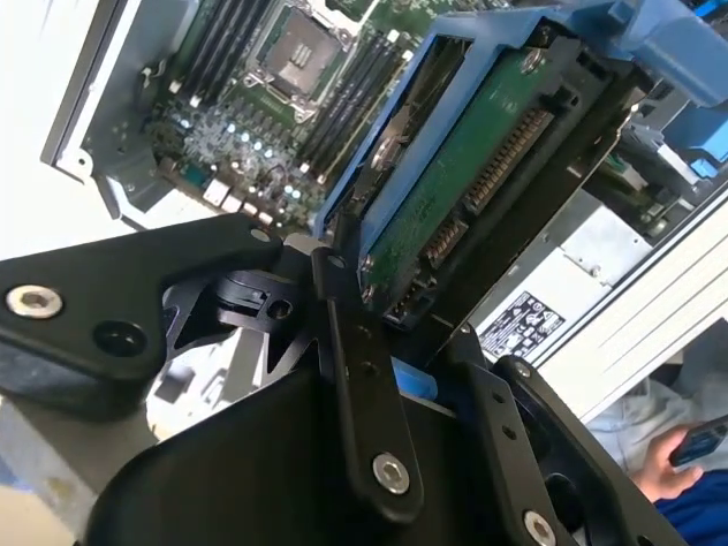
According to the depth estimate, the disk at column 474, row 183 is 4.1in from the camera.
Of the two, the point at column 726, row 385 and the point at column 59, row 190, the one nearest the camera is the point at column 59, row 190.
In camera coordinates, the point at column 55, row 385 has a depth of 2.5in.
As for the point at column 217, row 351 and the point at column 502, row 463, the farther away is the point at column 217, row 351.
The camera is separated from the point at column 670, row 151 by 13.1in.
